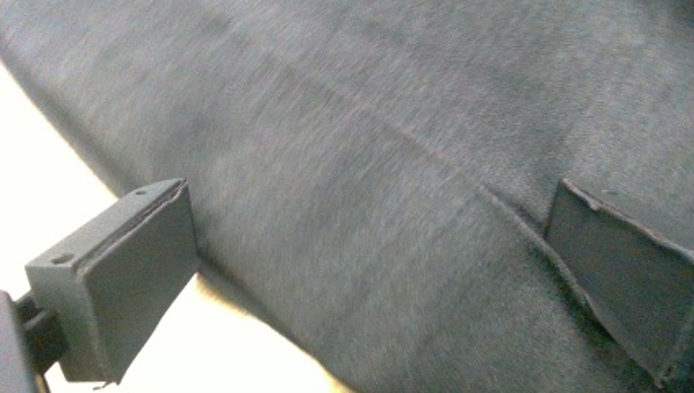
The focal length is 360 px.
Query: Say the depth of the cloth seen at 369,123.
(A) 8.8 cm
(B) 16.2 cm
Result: (B)
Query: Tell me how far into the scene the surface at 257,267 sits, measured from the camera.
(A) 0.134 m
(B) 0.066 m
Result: (A)
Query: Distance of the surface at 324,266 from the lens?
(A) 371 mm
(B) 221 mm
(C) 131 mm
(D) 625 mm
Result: (C)
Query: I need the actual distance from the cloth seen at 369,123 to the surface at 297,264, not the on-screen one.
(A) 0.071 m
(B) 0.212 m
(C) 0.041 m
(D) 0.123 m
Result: (A)
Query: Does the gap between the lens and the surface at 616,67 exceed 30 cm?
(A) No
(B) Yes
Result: (A)
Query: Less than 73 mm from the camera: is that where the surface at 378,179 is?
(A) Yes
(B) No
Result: (B)
